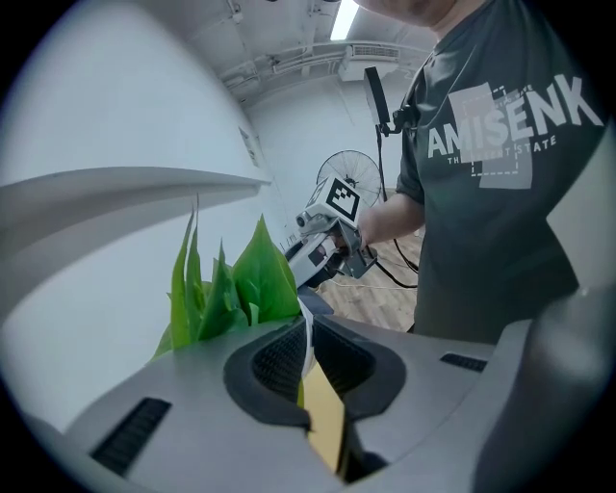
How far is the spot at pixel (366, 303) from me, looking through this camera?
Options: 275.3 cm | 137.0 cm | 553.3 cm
137.0 cm
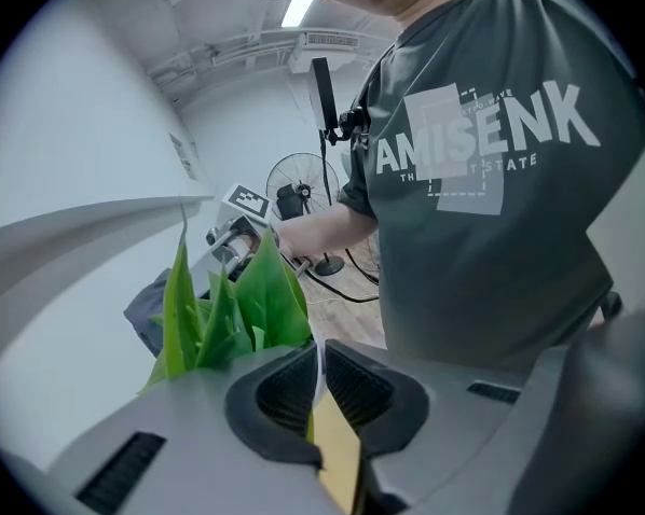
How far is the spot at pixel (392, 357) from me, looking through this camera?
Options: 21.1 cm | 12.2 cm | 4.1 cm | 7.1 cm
7.1 cm
